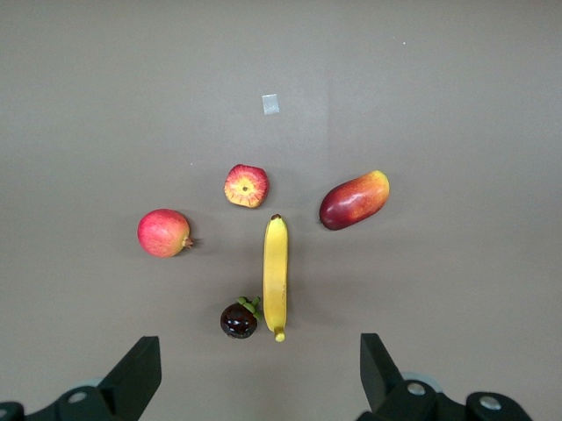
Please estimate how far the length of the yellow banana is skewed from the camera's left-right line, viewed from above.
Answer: 89°
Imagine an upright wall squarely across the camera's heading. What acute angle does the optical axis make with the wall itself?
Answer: 8°
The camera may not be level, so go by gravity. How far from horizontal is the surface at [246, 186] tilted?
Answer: 4°
